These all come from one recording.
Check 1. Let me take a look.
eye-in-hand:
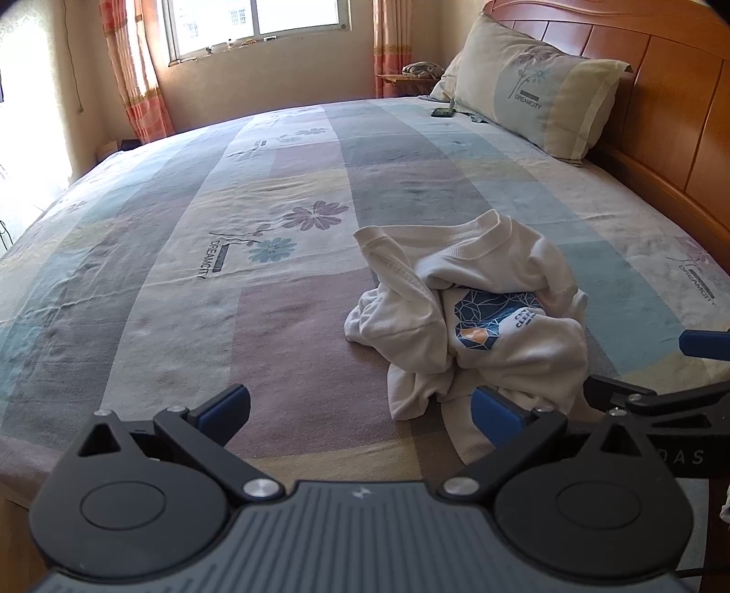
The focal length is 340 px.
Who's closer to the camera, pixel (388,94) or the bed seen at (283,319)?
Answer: The bed seen at (283,319).
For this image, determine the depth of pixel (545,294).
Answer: About 28.2 centimetres.
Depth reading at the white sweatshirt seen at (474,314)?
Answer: About 28.5 centimetres.
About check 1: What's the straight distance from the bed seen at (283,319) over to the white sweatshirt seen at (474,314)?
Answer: About 21.8 centimetres.
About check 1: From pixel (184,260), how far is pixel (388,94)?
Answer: About 225.8 centimetres.
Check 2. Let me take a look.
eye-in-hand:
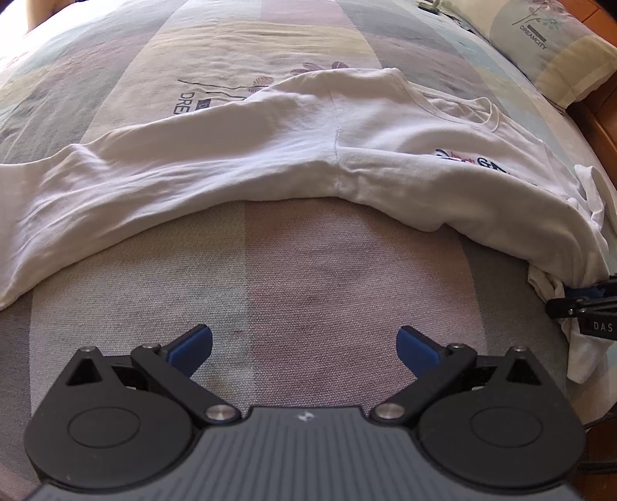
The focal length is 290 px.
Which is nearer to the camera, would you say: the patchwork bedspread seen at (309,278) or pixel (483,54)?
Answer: The patchwork bedspread seen at (309,278).
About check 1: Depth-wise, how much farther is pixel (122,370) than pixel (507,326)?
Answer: About 10.1 centimetres.
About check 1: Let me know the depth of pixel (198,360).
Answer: About 35.2 centimetres.
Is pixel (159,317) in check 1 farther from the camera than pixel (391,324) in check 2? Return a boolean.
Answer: True
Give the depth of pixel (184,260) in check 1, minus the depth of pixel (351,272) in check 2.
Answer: 30.6 centimetres.
